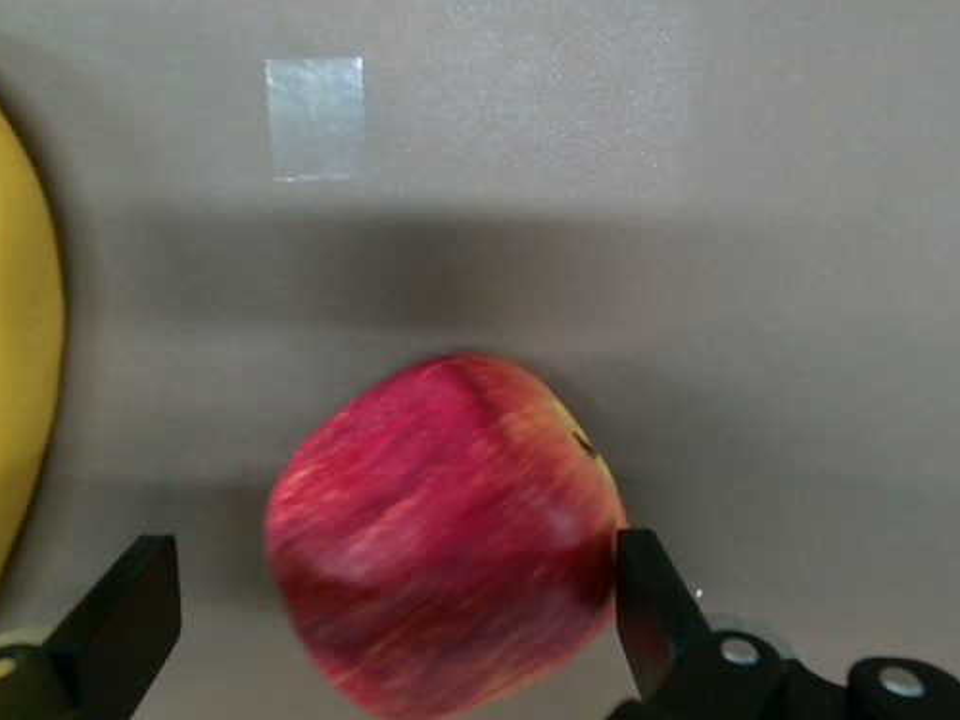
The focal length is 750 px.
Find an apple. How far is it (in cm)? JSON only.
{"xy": [444, 519], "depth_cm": 13.8}
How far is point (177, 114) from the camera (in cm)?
18.4
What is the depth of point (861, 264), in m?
0.19
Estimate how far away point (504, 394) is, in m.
0.15
